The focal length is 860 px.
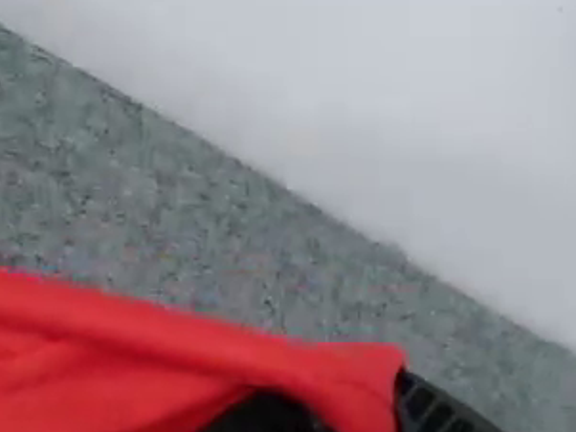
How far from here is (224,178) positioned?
0.347m

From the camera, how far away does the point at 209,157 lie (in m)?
0.350

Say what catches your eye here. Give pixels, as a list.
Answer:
- red shirt (10, 392)

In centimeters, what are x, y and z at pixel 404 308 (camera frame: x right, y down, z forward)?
(4.6, 3.7, 33.9)

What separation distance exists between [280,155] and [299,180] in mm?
13

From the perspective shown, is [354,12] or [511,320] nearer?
[354,12]

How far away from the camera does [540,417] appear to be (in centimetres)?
33.0

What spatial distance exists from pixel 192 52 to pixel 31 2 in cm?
6.5

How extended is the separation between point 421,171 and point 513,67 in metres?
0.065

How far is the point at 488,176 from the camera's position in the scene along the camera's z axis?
33.2 cm

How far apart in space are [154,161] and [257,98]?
1.86 inches

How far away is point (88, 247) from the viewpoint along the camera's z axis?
0.316 metres

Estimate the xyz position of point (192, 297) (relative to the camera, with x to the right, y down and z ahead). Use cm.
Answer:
(-3.3, 2.9, 31.6)

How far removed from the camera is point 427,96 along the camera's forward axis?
31.7 centimetres

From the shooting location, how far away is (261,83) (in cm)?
34.5

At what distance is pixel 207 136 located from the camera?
0.356 meters

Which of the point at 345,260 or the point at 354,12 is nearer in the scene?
the point at 354,12
